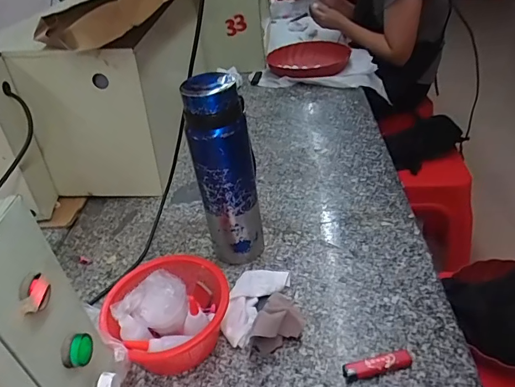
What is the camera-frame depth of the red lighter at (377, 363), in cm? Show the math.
Opposite edges: (342, 375), (412, 356)
True size across the view ≈ 8.1 cm
Apparent size = sqrt((412 - 342)^2 + (375 - 356)^2) = 73 px
Focal length ≈ 420 px
Depth = focal length * true size / apparent size = 420 * 8.1 / 73 = 46.6 cm
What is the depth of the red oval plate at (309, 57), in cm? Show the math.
Opposite edges: (266, 61), (349, 58)
True size across the view ≈ 23.8 cm
Apparent size = sqrt((349 - 266)^2 + (61 - 58)^2) = 83 px
Depth = focal length * true size / apparent size = 420 * 23.8 / 83 = 120.4 cm
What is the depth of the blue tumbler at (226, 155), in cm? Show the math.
Opposite edges: (205, 72), (242, 264)
True size across the view ≈ 26.9 cm
Apparent size = sqrt((242 - 205)^2 + (264 - 72)^2) = 196 px
Depth = focal length * true size / apparent size = 420 * 26.9 / 196 = 57.6 cm
